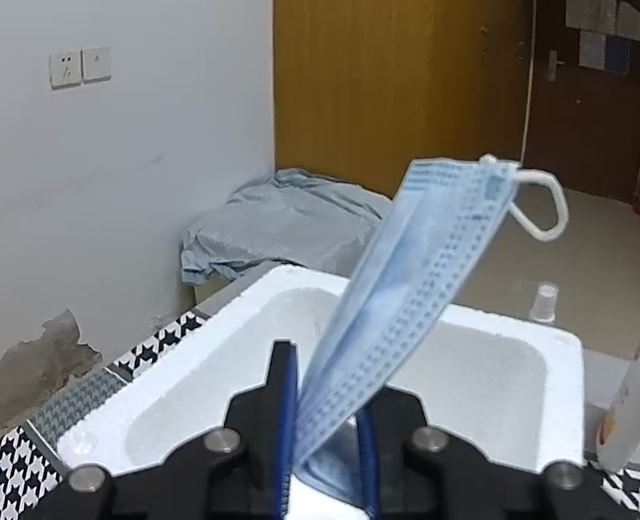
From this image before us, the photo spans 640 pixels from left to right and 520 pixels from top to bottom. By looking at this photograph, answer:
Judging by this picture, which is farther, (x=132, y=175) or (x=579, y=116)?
(x=579, y=116)

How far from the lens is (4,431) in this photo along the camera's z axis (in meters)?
0.889

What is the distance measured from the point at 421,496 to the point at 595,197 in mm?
3899

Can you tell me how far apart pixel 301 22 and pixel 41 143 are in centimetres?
94.2

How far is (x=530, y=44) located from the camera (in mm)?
3016

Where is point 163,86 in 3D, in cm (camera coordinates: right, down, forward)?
(-44.3, -48.6, 113.9)

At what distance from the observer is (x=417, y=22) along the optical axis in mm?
1169

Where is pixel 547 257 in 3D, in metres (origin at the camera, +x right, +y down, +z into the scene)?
(1.263, -0.003, 2.263)

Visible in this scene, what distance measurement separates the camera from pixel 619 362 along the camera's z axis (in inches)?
15.81

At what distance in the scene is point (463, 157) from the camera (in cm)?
178.3

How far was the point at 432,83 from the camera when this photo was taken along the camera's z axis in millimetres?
1264

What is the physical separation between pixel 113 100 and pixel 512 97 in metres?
2.499

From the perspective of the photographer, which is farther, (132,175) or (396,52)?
(396,52)

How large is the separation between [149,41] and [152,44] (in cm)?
1.3

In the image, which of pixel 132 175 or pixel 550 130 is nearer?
pixel 132 175

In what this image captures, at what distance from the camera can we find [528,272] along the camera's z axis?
2.127 m

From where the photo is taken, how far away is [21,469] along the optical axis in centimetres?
28.4
